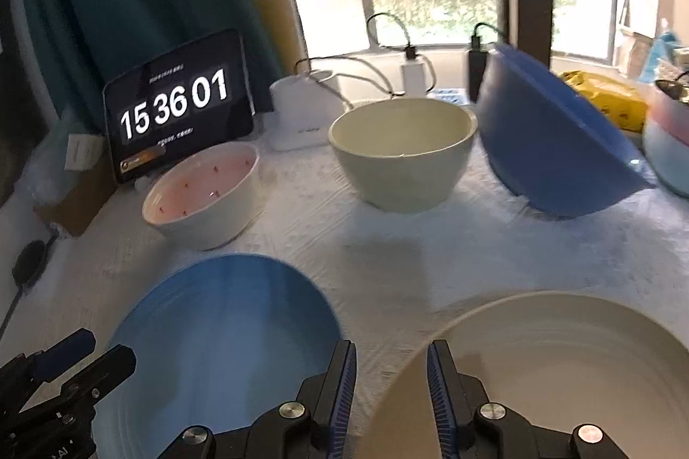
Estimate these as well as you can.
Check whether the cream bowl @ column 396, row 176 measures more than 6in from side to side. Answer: No.
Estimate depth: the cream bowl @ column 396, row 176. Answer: 8.7in.
